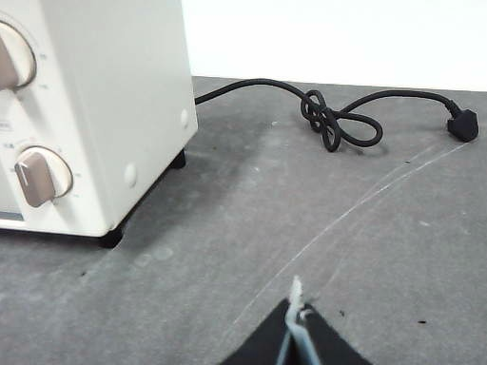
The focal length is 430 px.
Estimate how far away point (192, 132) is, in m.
0.462
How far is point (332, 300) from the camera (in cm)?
30.0
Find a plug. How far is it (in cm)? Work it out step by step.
Position in the image: (462, 125)
Edge pixels: (457, 115), (473, 139)
Span in the image = sqrt((473 - 457)**2 + (139 - 115)**2) = 29 px
Physical span ~ 3.4 cm
Depth = focal length * physical span / span in the image = 430 * 3.4 / 29 = 50.4 cm
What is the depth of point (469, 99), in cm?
65.8
